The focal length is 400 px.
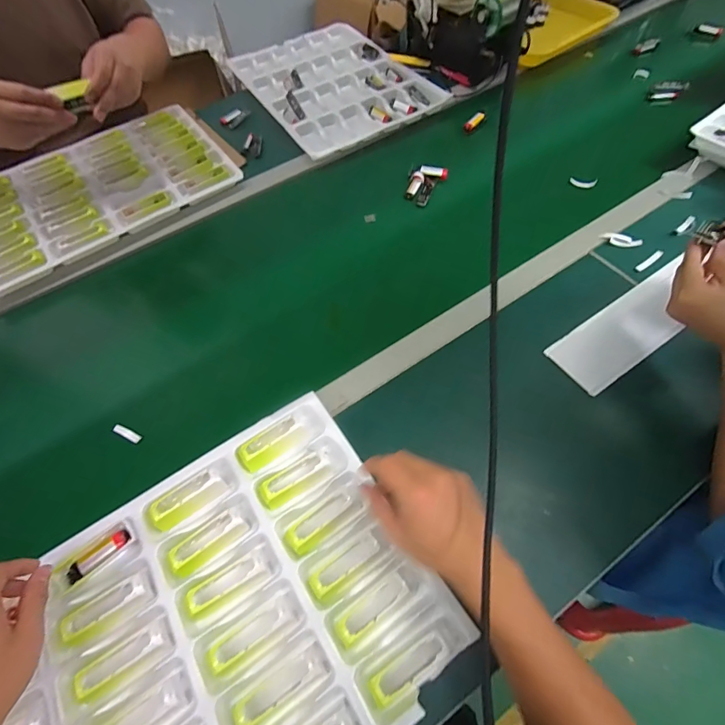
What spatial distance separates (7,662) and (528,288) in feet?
2.148

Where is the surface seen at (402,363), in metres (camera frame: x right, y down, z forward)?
(0.054, 0.002, 0.532)

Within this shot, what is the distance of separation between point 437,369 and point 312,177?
1.387ft

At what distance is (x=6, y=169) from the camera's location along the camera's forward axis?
74.1 centimetres

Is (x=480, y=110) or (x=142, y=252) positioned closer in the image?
(x=142, y=252)

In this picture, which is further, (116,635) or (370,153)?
(370,153)

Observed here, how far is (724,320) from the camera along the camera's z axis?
0.392 metres

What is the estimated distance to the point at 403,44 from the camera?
3.042 ft

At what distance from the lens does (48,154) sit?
2.497 ft

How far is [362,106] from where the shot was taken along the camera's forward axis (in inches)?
31.20

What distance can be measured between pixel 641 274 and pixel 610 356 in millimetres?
157

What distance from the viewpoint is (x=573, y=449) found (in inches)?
17.58

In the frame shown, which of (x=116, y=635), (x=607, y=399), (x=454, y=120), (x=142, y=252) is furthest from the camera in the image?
(x=454, y=120)

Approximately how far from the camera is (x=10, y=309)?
62.8cm

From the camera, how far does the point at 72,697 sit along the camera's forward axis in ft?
1.154

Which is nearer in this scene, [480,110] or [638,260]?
[638,260]

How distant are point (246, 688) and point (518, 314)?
1.696 feet

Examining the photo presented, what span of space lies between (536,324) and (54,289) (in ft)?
2.455

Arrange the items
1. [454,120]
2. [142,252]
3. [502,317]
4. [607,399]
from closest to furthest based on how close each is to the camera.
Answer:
1. [607,399]
2. [502,317]
3. [142,252]
4. [454,120]

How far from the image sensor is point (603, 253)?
1.937 feet

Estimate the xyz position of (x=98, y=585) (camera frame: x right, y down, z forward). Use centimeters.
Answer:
(-27.1, 22.9, 40.8)

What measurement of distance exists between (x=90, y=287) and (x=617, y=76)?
109.8cm

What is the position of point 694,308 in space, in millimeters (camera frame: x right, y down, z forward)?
(342, -56, 410)
